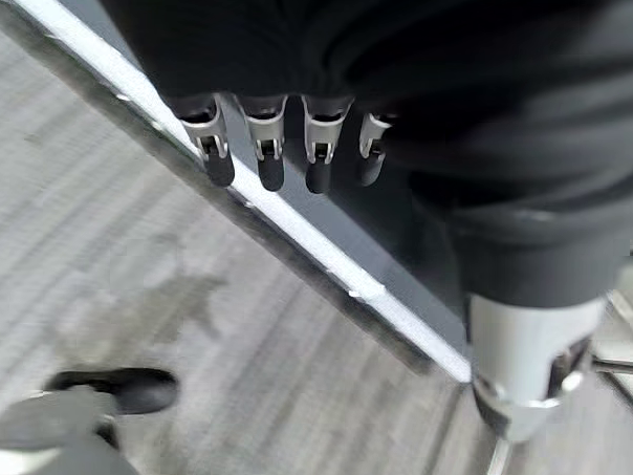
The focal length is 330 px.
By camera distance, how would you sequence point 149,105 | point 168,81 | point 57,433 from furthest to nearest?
point 149,105 → point 57,433 → point 168,81

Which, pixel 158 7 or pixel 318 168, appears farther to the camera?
pixel 318 168

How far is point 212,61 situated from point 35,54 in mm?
714

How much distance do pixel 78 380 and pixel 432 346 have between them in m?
0.58

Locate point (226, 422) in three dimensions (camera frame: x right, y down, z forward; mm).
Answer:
(-156, 323, 557)

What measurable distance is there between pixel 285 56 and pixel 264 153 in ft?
0.35

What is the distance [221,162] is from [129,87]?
1.368 ft

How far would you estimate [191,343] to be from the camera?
22.15 inches

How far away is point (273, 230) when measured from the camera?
2.204 ft

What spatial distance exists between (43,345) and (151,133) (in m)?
0.39

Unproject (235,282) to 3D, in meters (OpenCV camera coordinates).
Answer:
(-0.153, 0.086, 0.617)

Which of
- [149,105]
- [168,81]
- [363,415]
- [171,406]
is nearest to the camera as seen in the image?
[168,81]

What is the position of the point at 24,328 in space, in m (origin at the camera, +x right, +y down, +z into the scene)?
(-0.428, 0.134, 0.477)

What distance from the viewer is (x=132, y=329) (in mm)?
532

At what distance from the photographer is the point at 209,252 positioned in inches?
24.03

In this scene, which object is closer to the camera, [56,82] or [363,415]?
[56,82]

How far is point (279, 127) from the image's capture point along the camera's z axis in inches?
6.27

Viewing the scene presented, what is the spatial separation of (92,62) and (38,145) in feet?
0.60

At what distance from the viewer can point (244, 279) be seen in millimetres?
627

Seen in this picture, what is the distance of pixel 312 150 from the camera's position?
15.6cm

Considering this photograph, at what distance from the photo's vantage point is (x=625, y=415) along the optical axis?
3.442 ft

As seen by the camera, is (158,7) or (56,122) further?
(56,122)

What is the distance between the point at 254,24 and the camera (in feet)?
0.21
